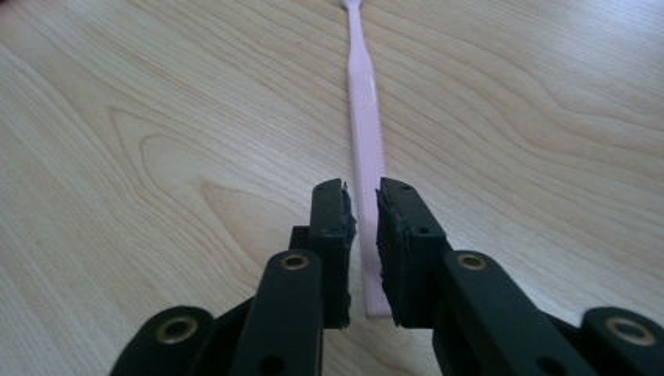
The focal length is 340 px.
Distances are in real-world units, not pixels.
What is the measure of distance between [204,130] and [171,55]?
2.31 inches

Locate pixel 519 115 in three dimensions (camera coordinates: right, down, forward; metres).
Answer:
(0.083, -0.032, 0.148)

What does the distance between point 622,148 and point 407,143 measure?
86 millimetres

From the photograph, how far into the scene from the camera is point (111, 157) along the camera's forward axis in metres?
0.158

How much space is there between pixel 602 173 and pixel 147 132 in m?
0.198

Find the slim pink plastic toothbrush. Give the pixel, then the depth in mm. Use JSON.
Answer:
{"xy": [364, 118], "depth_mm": 152}

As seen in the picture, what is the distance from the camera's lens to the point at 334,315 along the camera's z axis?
0.079 metres

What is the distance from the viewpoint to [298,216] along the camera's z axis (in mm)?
137

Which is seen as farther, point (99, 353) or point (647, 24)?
point (647, 24)

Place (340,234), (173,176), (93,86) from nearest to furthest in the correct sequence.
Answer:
(340,234)
(173,176)
(93,86)

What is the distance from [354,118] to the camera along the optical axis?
6.04 inches

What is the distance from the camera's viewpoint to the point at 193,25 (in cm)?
19.4

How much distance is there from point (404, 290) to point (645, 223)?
0.110m

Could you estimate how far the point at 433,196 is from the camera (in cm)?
13.5

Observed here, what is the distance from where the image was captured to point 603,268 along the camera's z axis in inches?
4.65

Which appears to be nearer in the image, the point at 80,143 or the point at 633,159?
the point at 633,159

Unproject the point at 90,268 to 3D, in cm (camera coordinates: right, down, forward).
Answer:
(-9.6, 3.2, 13.5)

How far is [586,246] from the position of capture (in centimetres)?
12.2
